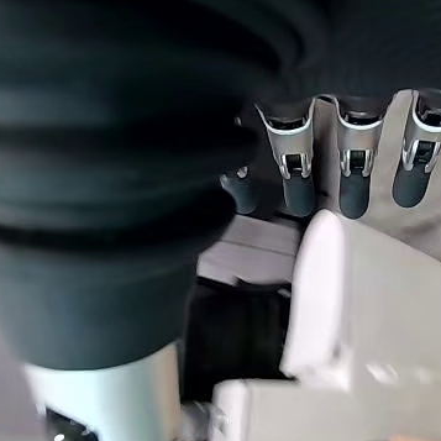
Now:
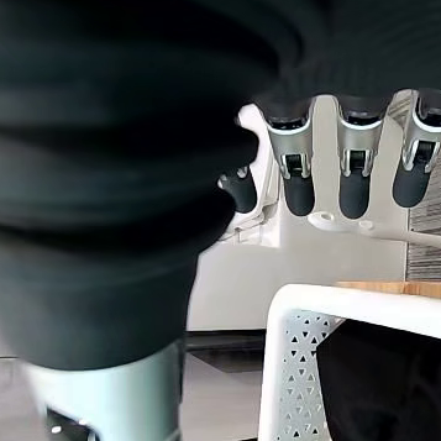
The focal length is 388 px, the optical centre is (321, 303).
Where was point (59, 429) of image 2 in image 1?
on the gripper
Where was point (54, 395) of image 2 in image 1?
on the gripper
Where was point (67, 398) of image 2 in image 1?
on the gripper
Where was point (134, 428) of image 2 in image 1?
on the gripper
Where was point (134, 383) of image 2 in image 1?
on the gripper
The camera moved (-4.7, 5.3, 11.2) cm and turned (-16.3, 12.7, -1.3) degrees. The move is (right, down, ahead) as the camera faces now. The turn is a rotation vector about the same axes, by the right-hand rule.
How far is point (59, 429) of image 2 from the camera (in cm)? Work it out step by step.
Match in image 1: it moves with the camera, so can't triangulate
Depth by eye ≈ 7.8 cm
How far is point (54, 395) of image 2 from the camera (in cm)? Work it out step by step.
Match in image 1: it moves with the camera, so can't triangulate
Depth by eye ≈ 7.4 cm
